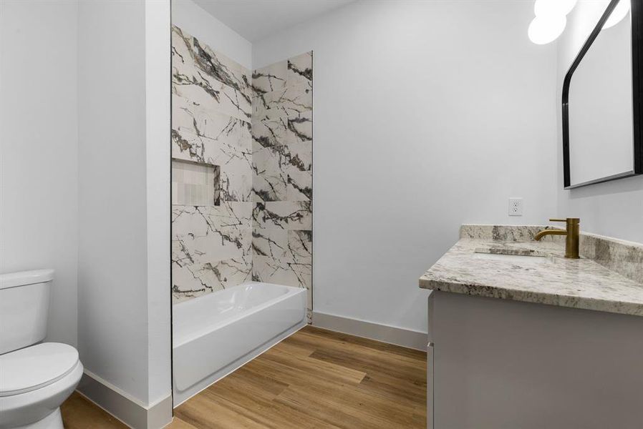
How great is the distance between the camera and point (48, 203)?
1.69 meters

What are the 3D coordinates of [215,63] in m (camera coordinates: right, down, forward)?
(-0.94, -1.34, 2.61)

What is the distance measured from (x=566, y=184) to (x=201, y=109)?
2.61 m

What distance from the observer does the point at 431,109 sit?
2150mm

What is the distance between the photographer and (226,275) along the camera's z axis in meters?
2.72

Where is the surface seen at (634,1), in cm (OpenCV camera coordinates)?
(99, -68, 94)

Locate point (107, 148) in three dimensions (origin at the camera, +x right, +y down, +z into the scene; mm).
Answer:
(-1163, -359, 1594)

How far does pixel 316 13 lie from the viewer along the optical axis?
2576 mm

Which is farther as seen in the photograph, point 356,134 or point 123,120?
point 356,134

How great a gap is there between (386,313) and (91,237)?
206 cm

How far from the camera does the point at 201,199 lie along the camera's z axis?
254cm

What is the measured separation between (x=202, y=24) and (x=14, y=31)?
1.30m

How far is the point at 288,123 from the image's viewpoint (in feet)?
9.07

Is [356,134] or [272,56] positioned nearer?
[356,134]

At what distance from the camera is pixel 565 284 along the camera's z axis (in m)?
0.79

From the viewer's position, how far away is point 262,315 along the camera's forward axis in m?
2.16

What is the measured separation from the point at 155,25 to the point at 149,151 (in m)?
0.61

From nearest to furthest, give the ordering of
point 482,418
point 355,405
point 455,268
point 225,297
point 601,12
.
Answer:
point 482,418 < point 455,268 < point 601,12 < point 355,405 < point 225,297

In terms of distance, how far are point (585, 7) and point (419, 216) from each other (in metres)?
1.39

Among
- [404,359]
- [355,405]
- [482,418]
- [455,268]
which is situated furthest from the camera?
[404,359]

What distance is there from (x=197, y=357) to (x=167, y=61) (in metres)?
1.60

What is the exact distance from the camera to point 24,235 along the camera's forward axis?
5.25 ft

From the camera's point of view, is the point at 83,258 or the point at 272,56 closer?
the point at 83,258
